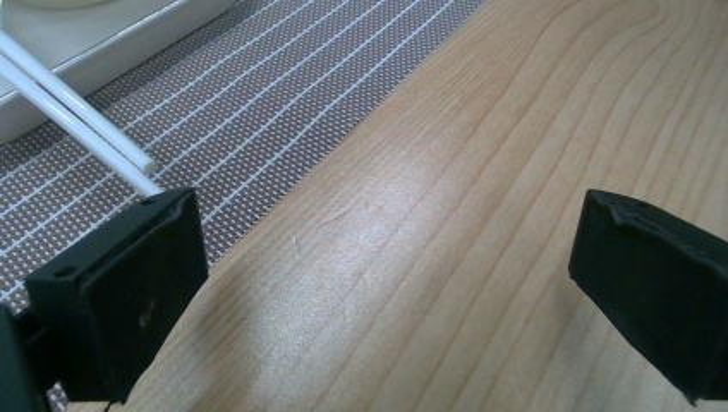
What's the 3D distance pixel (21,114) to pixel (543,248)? Around 17.3 centimetres
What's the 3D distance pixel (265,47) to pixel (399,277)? Around 11.3 centimetres
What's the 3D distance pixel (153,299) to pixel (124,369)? Around 1.2 centimetres
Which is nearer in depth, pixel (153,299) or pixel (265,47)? Pixel (153,299)
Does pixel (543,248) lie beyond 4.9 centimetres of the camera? Yes
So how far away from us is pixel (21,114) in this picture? Around 12.1 centimetres
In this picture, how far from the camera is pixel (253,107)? Around 14.0 centimetres
